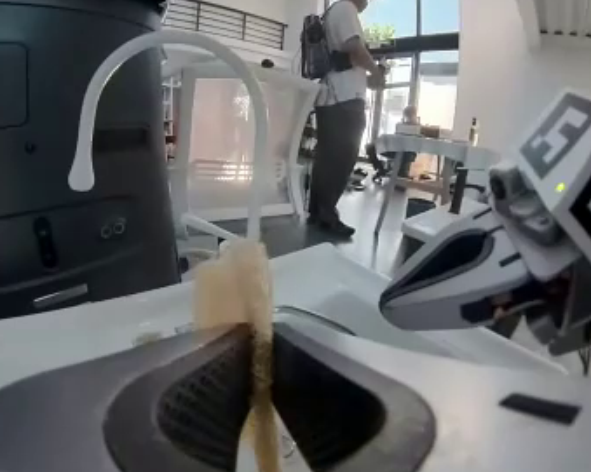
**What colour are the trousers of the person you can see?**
Dark grey or black

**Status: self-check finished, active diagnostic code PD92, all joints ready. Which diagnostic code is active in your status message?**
PD92

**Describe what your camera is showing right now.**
My gripper is holding a soft tan item near a white basin with a curved white spout, with another gripper to the right and a person standing by a bright window behind.

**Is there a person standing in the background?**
Yes, someone is standing in the background.

**How far is the spot at (412, 61) from me, looking through this camera in centimeters? Leave out the unit.**
410.9

**the sponge at pixel (251, 288) or the black cabinet at pixel (18, 145) nearer to camera**
sponge

